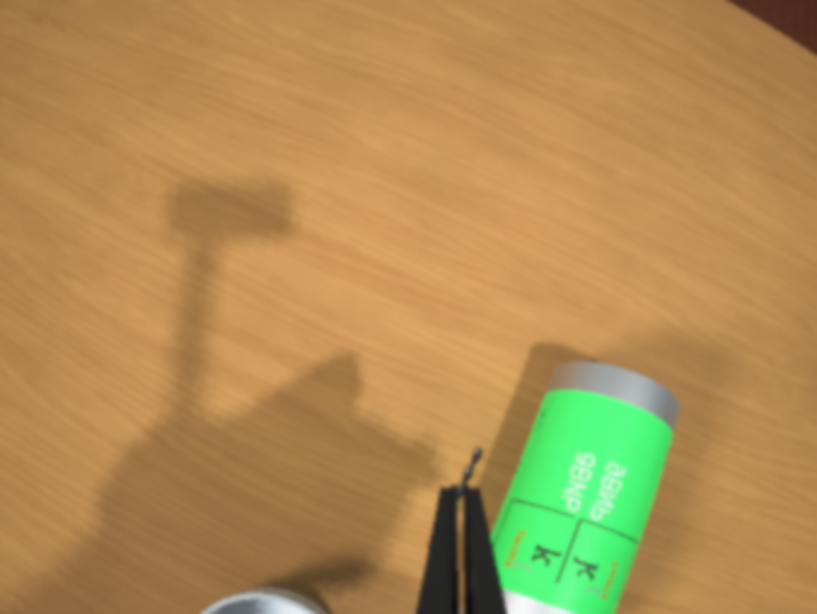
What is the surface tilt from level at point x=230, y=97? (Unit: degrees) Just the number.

0

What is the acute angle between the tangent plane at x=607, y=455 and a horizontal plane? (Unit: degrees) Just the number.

11

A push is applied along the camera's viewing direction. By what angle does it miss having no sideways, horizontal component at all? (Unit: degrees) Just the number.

20

